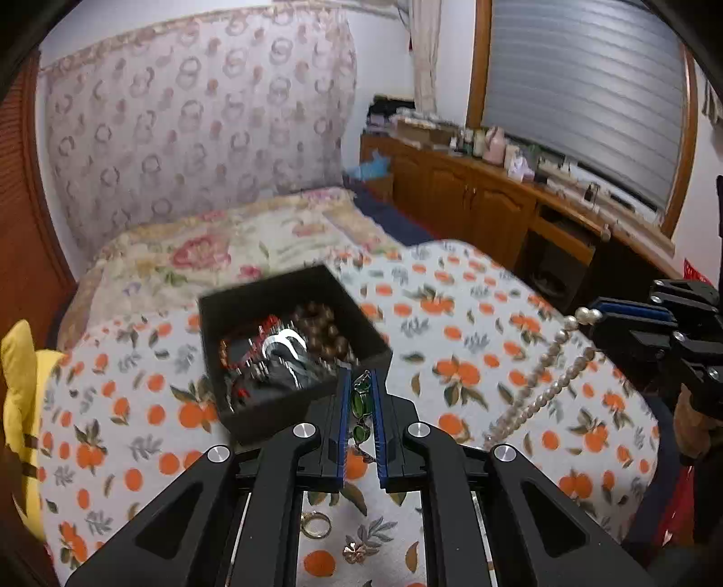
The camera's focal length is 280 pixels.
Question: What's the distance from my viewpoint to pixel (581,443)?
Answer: About 7.3 inches.

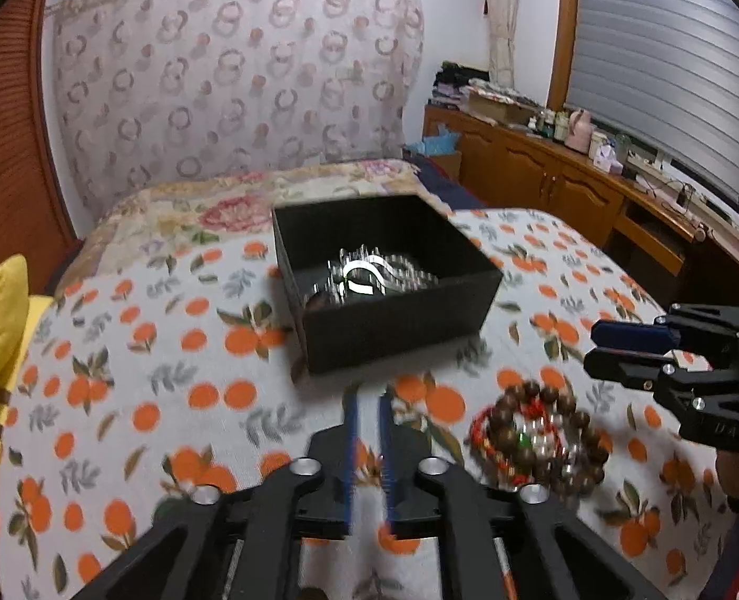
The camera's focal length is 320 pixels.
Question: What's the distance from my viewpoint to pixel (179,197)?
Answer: About 42.0 inches.

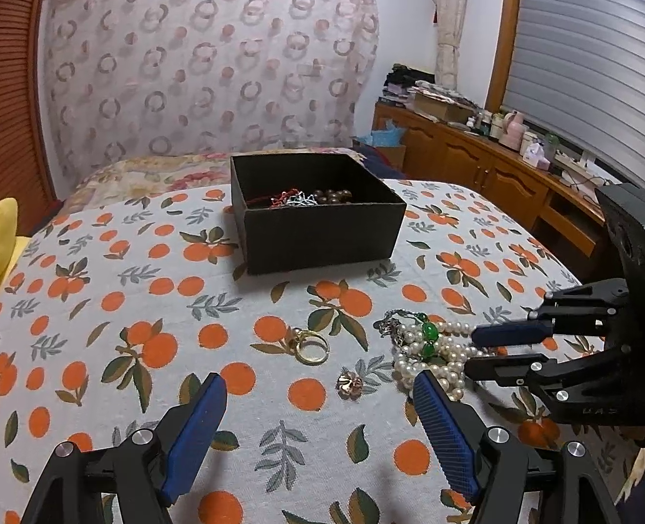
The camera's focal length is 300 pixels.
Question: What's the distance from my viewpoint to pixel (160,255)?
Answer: About 9.3 inches.

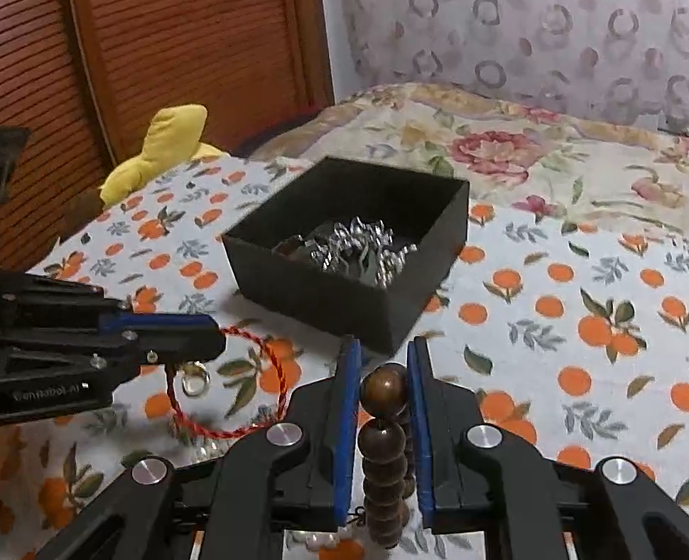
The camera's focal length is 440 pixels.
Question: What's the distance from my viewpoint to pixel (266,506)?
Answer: About 2.6 inches.

